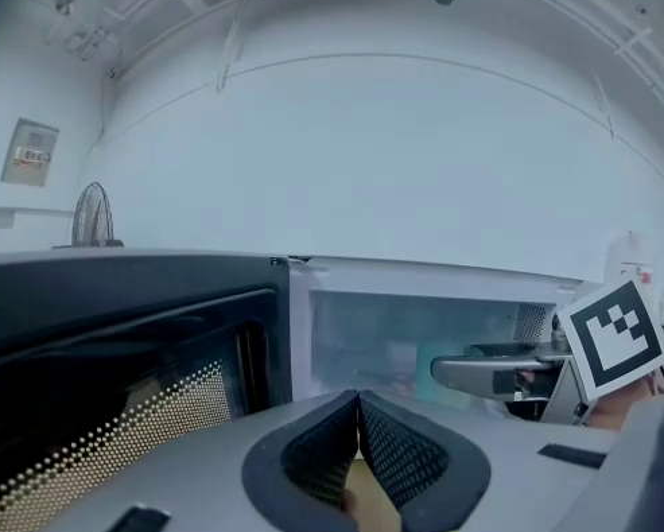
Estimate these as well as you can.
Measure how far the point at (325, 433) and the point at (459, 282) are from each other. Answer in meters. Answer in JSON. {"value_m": 0.162}
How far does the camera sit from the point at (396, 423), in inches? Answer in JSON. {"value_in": 2.5}
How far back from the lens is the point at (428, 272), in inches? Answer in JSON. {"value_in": 6.5}
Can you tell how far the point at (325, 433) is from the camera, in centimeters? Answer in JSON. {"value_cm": 6.7}
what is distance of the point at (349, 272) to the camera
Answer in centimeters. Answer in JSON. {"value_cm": 17.5}
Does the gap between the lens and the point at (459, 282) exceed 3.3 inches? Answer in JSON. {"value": true}
